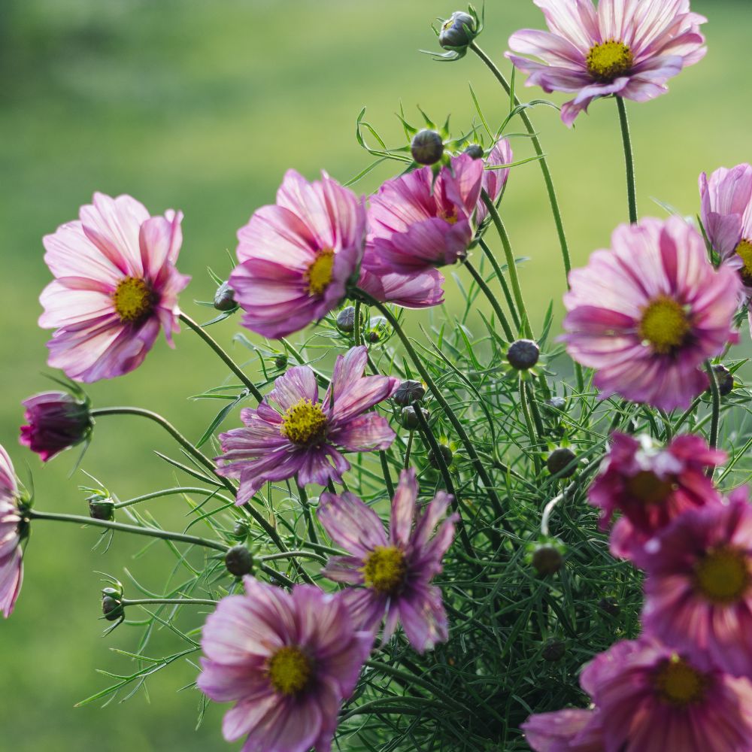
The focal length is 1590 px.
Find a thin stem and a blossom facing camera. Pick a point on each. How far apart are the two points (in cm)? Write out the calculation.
Thin stem: pixel (128, 529), depth ≈ 58.5 cm
Blossom facing camera: pixel (651, 313), depth ≈ 55.8 cm
Gap across the image ≈ 20.4 cm
Depth gap = 58.5 - 55.8 = 2.7 cm
Total distance = √(gap across the image² + depth gap²) = √(20.4² + 2.7²) = 20.6 cm
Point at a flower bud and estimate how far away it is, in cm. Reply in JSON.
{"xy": [55, 423], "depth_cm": 59.9}
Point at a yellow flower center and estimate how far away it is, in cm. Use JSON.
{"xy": [664, 325], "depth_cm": 55.4}
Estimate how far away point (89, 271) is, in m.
0.655
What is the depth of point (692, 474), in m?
0.512
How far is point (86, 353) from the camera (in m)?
0.633
